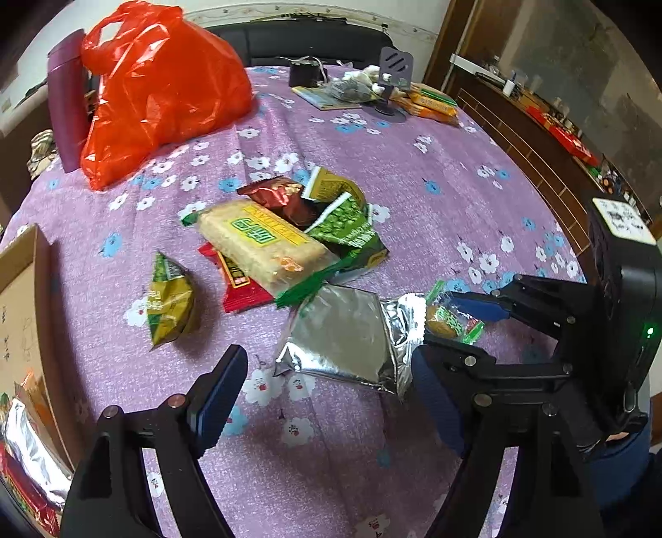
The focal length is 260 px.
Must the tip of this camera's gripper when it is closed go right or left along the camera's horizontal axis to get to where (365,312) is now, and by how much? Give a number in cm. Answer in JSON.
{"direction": "right", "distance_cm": 2.1}

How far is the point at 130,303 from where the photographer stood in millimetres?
147

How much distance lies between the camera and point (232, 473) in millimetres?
108

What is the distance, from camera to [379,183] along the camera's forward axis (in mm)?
252

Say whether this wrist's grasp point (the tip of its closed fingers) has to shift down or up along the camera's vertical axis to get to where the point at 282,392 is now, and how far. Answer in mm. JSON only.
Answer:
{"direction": "down", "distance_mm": 34}

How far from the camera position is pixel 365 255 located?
0.577ft

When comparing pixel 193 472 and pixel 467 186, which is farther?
pixel 467 186

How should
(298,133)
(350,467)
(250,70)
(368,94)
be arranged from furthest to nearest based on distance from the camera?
(250,70) > (368,94) > (298,133) > (350,467)

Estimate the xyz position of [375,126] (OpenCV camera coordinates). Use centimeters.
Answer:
(6.6, -22.3, 32.0)

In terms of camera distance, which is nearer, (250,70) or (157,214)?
(157,214)

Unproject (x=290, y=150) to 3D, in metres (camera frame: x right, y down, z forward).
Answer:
(-0.041, -0.131, 0.233)

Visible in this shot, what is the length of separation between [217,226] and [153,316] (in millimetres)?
70

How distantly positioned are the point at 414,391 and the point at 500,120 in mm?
1144

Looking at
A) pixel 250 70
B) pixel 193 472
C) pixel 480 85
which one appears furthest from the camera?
pixel 480 85

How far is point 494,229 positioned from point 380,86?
283 millimetres

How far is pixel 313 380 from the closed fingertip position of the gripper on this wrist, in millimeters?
34

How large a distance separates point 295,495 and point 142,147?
0.352m

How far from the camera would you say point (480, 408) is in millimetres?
64

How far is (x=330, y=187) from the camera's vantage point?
0.615 feet

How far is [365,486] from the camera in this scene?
0.377 feet

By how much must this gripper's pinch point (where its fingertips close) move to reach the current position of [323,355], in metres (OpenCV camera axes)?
(-0.003, 0.006, 0.002)

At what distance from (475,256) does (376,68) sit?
392 mm

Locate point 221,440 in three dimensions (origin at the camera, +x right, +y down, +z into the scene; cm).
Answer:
(-6.4, 9.6, 11.8)

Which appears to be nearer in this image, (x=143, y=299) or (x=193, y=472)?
(x=193, y=472)

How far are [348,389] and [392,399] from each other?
30 millimetres

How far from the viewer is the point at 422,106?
366 millimetres

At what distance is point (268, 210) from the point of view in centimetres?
17.7
